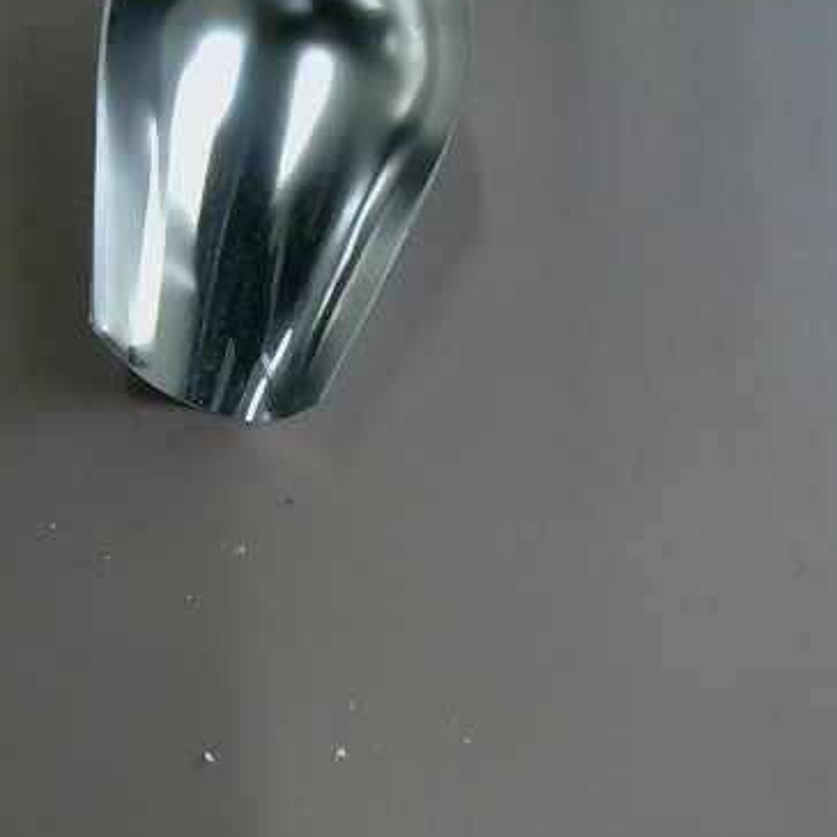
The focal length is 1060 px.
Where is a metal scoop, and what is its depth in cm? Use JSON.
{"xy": [279, 106], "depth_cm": 29.0}
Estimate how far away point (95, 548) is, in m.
0.32
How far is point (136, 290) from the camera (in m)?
0.29
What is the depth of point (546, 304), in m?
0.32
